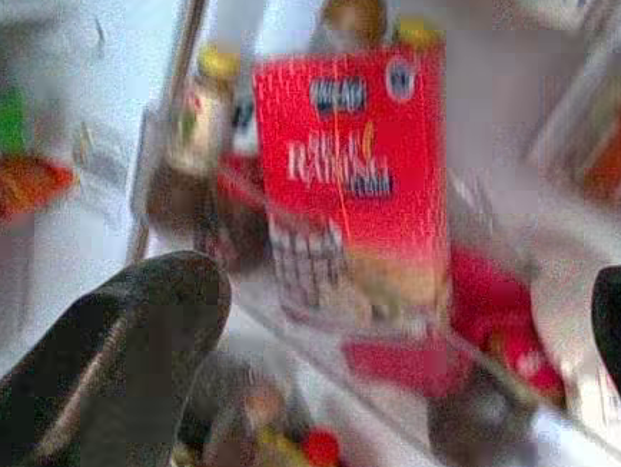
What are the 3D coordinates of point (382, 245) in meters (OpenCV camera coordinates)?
(0.049, 0.008, 0.386)

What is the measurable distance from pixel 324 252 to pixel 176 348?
1.052 feet

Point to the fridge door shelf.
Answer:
(470, 396)

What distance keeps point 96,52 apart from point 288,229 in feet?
0.95

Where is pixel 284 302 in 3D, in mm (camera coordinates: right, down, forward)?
(-20, 53, 445)

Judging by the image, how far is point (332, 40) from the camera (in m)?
0.43

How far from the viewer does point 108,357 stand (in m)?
0.07

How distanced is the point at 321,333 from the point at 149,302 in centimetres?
37.3

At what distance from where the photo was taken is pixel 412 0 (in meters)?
0.43

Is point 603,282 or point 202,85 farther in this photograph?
point 202,85

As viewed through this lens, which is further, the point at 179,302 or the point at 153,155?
the point at 153,155

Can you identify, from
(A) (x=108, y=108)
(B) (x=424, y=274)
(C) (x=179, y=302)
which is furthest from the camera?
(A) (x=108, y=108)

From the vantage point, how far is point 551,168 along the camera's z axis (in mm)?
418

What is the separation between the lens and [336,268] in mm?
406

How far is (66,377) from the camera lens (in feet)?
0.22

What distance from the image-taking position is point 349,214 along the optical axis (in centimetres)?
38.8

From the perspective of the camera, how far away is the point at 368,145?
1.215 feet
